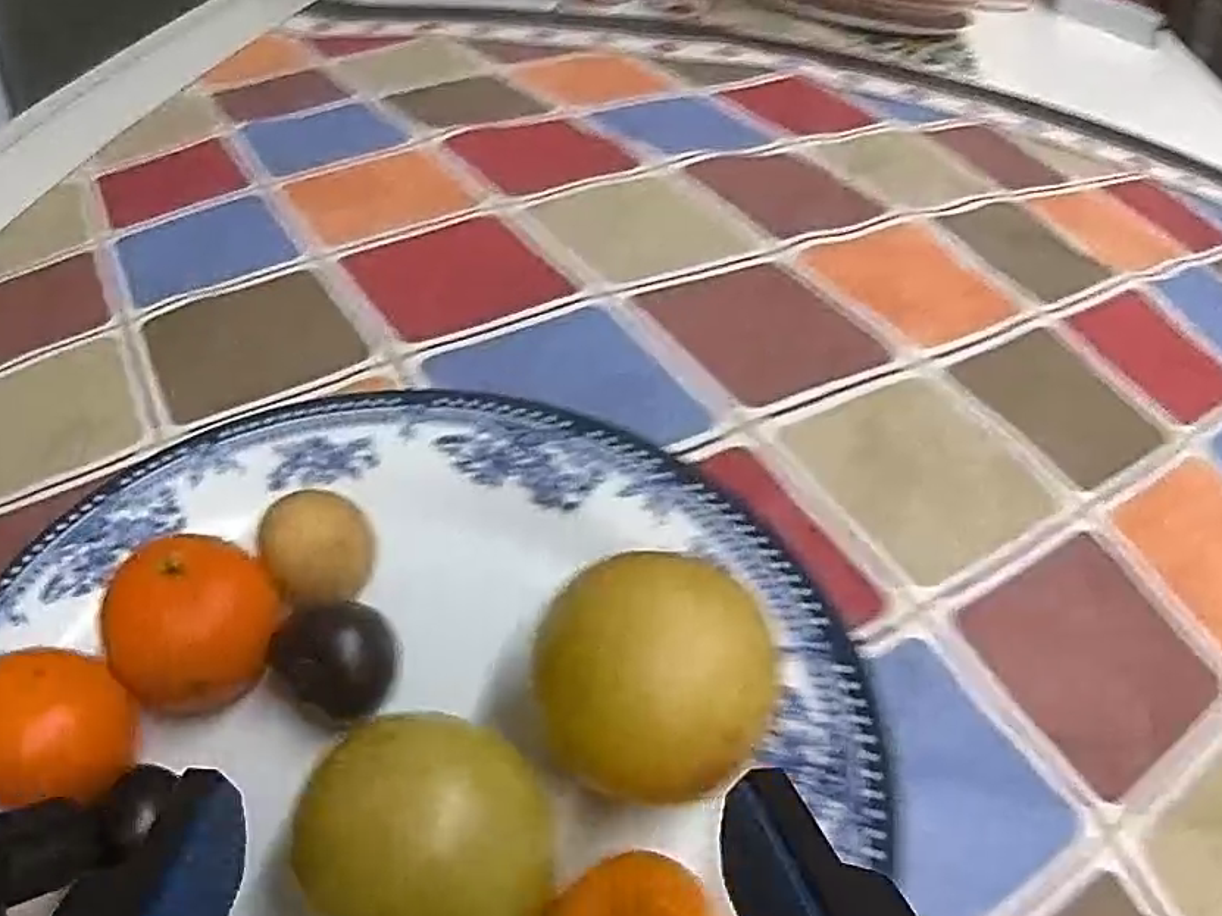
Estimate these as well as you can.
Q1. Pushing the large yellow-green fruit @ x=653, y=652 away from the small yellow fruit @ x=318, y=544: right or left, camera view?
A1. right

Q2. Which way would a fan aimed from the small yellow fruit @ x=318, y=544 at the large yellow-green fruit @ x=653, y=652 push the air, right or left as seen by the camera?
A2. right

